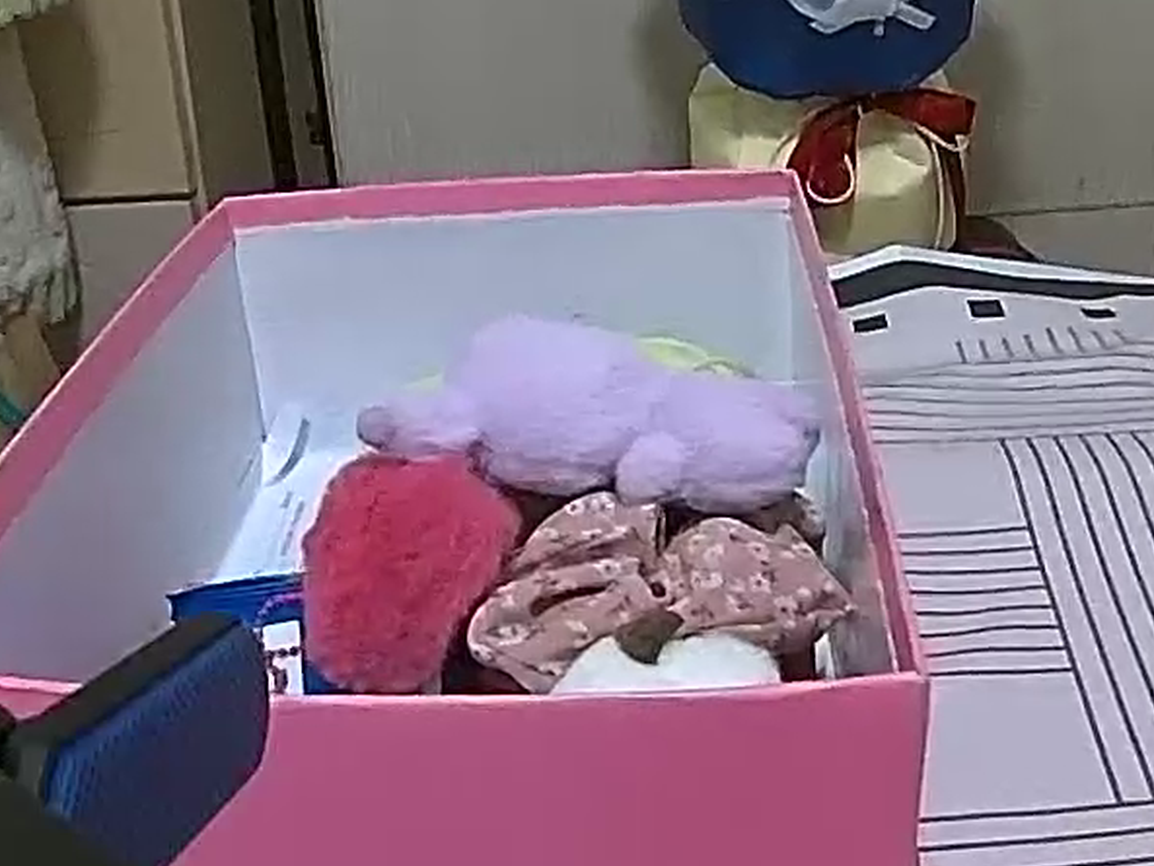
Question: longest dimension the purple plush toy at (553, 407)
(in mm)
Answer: 99 millimeters or so.

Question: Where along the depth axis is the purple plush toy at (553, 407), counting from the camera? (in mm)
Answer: Depth: 357 millimeters.

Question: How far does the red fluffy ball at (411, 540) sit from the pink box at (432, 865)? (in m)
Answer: Close to 0.097 meters.

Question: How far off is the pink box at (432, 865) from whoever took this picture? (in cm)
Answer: It's about 24.3 centimeters away.

